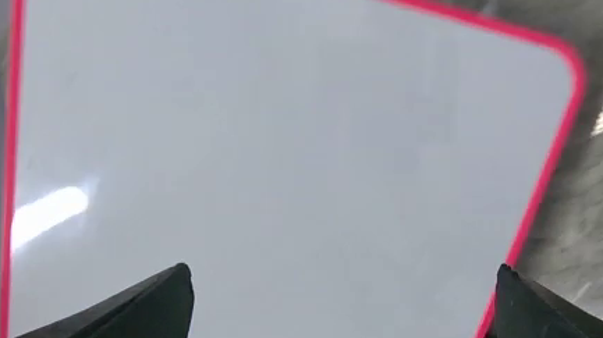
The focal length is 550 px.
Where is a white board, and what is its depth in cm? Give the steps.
Position in the image: (326, 141)
Opposite edges: (9, 187), (480, 323)
Apparent span = √((480 − 9)² + (323 − 187)²) = 490 px
True span ≈ 29.2 cm
Distance = focal length × true span ÷ apparent span = 550 × 29.2 ÷ 490 = 32.8 cm
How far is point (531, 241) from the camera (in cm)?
33.4
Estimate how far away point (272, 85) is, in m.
0.290
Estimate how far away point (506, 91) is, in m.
0.284
